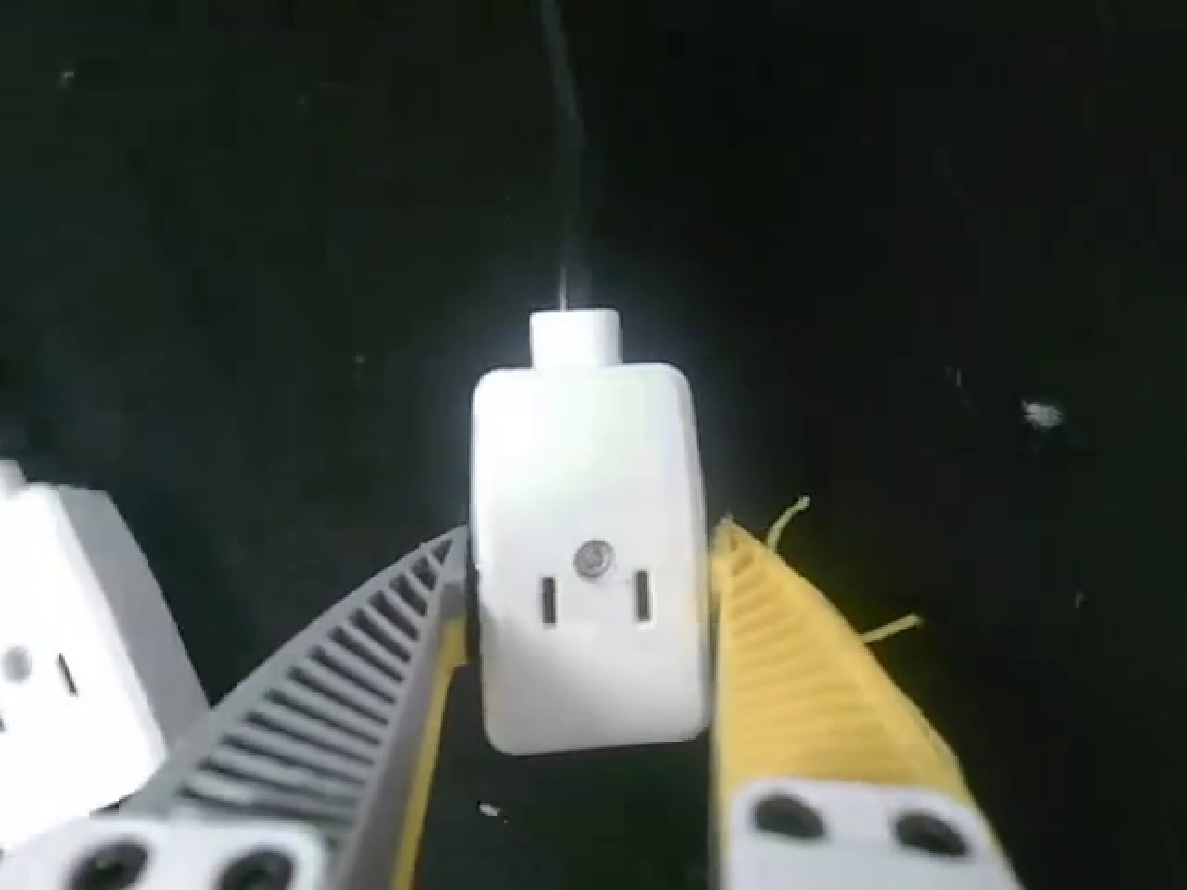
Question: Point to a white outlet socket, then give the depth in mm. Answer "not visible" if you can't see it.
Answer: <590, 447>, 119 mm

